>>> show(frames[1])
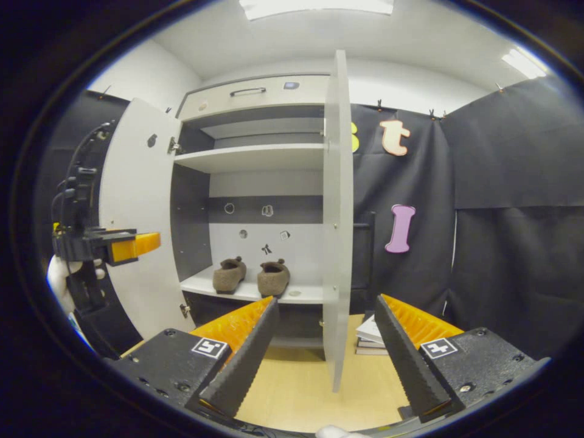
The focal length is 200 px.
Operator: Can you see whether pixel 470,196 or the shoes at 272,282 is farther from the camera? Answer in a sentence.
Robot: Of pixel 470,196 and the shoes at 272,282, the one farther from the camera is pixel 470,196.
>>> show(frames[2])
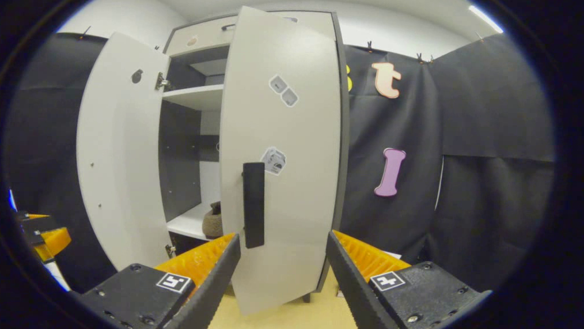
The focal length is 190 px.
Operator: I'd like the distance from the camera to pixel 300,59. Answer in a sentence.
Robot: From the lens, pixel 300,59 is about 333mm away.
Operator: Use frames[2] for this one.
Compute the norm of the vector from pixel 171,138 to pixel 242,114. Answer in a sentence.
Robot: The 3D distance between pixel 171,138 and pixel 242,114 comes to 362mm.
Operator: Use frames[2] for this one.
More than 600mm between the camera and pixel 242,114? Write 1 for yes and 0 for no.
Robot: 0
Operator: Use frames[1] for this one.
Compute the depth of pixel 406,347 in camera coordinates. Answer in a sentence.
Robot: The camera depth at pixel 406,347 is 64mm.
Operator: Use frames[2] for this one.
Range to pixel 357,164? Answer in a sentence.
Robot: The range from the camera to pixel 357,164 is 975mm.
